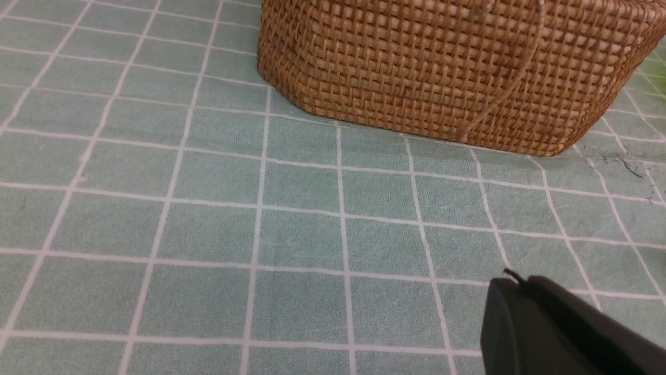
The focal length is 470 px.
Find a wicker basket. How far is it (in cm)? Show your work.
Pixel: (496, 74)
Edge pixels: (265, 78), (628, 78)
Apparent size = 628 − 265 = 363 px
True size ≈ 24.9 cm
Distance from the camera = focal length × true size ÷ apparent size = 470 × 24.9 ÷ 363 = 32.2 cm
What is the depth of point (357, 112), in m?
0.335
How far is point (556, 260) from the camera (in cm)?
30.4
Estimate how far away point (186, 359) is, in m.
0.208
